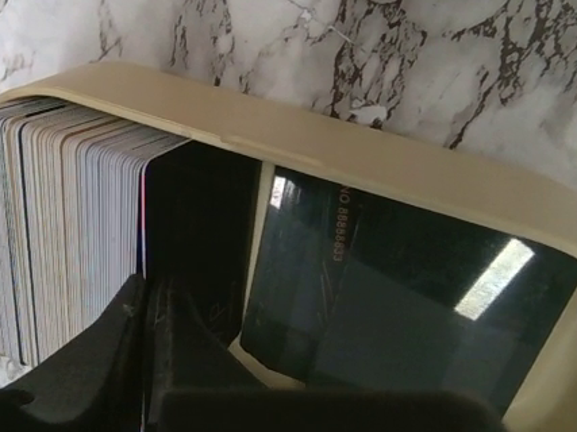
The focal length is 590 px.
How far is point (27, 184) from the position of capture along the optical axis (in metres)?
0.146

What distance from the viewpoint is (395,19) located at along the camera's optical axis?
0.159 metres

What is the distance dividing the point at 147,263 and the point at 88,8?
90 mm

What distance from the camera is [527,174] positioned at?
163 mm

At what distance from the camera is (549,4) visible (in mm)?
149

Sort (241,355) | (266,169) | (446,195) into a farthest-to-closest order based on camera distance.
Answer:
(241,355)
(266,169)
(446,195)

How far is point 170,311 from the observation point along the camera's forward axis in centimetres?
11.3

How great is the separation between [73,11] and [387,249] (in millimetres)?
124

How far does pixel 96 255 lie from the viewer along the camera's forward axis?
0.149 m

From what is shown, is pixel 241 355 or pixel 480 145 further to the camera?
pixel 241 355

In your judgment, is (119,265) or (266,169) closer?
(119,265)

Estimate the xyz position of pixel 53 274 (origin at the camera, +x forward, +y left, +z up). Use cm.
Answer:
(15.6, 6.6, -1.7)

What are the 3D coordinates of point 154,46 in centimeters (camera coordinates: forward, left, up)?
(17.9, 4.2, 5.3)

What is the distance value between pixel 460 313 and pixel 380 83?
0.070 m

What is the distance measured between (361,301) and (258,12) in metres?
0.091

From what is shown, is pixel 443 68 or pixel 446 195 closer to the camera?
pixel 446 195

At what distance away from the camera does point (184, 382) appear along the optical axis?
3.12 inches

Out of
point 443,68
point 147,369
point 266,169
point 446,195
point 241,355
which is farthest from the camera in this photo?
point 241,355

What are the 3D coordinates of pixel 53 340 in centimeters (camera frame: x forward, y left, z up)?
(16.6, 7.0, -3.8)

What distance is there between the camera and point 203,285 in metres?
0.176

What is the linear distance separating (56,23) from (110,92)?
5.6 cm

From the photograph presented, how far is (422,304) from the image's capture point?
0.181 metres

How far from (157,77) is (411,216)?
0.083m
